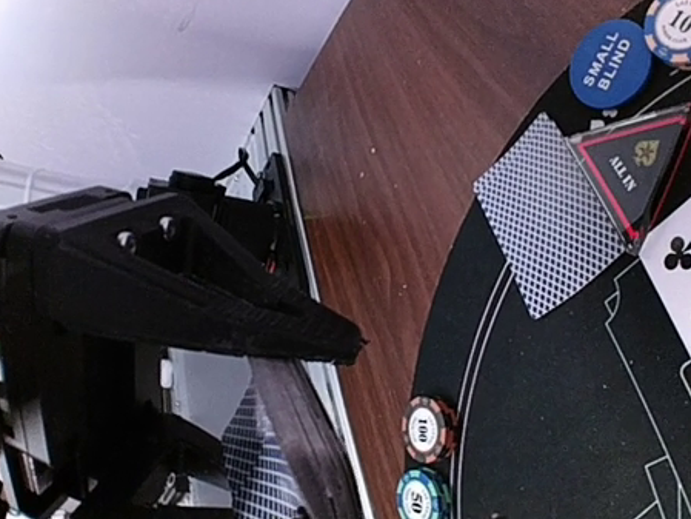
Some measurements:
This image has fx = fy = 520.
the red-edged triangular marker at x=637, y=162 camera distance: 0.199m
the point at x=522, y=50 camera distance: 0.279m
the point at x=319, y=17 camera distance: 0.584m
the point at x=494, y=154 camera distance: 0.290m
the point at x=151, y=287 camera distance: 0.112m
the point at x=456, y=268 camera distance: 0.301m
